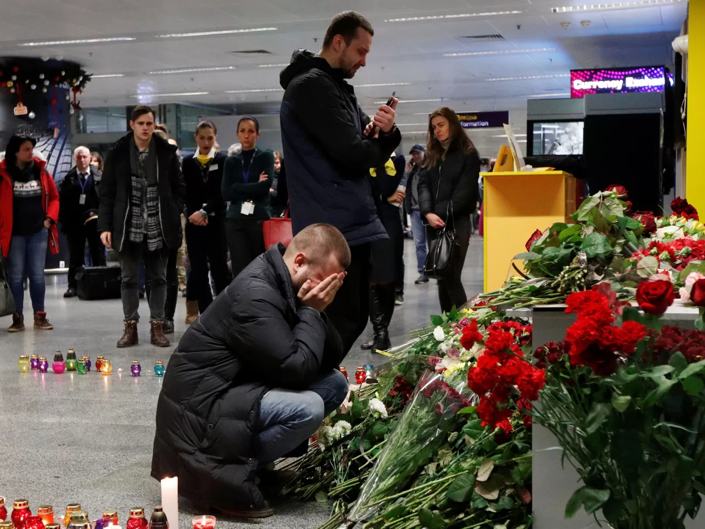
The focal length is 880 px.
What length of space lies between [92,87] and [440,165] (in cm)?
1376

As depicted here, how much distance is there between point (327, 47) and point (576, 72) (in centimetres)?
1174

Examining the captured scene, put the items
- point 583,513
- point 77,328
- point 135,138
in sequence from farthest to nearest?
point 77,328, point 135,138, point 583,513

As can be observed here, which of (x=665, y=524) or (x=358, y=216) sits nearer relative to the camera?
(x=665, y=524)

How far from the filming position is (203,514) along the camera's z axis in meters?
2.41

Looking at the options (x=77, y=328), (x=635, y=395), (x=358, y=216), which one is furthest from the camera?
(x=77, y=328)

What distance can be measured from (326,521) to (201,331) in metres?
0.62

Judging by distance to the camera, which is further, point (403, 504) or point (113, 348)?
point (113, 348)

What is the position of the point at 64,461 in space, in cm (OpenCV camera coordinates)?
(-101, 69, 308)

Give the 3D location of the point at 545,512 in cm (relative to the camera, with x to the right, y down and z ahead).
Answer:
(43, 55, 194)

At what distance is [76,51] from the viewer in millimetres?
13332

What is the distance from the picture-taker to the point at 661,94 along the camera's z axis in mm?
11318

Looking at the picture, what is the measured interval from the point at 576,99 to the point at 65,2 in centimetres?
669

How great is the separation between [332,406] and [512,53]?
12.4m

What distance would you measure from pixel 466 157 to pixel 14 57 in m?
10.5

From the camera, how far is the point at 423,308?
7.49 meters

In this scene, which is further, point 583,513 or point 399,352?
point 399,352

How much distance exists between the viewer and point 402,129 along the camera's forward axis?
87.0ft

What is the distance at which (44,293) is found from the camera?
682 centimetres

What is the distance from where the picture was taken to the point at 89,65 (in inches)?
583

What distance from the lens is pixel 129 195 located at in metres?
5.62

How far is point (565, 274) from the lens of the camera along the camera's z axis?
6.83 ft

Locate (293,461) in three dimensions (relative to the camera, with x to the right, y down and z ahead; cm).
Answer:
(-19, 65, 291)
